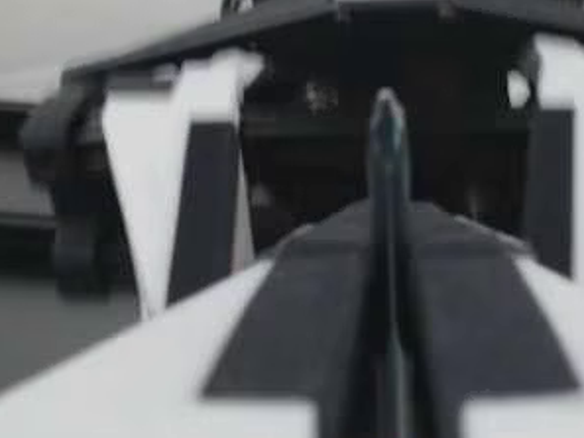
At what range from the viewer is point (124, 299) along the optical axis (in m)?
0.655

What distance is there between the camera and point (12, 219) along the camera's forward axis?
2.307 ft

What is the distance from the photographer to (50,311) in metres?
0.641

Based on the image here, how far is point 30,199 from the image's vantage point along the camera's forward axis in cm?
75.4
